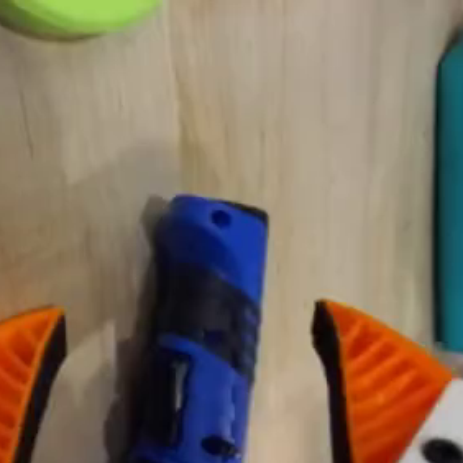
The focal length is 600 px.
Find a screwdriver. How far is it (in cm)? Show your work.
Position in the image: (197, 355)
Edge pixels: (140, 382), (250, 398)
Apparent size = sqrt((250 - 140)^2 + (398 - 382)^2) = 111 px
Real size: about 4.1 cm
Depth = focal length * real size / apparent size = 600 * 4.1 / 111 = 22.2 cm
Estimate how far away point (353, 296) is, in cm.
33.5
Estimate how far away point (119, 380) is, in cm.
23.0
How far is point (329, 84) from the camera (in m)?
0.276
